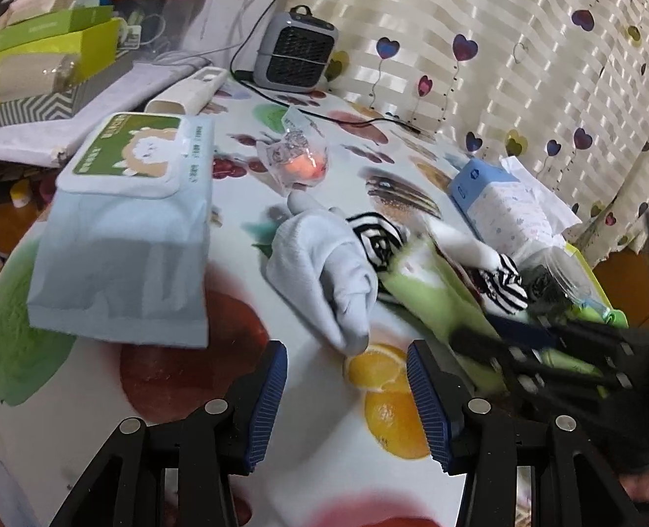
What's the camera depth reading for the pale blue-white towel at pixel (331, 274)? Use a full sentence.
From where the picture was taken, the pale blue-white towel at pixel (331, 274) is about 15.2 cm away.
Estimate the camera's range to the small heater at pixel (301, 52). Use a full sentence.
The depth of the small heater at pixel (301, 52) is 38.1 cm.
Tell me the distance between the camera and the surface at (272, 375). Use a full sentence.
Looking through the camera, the surface at (272, 375) is about 9.8 cm away.
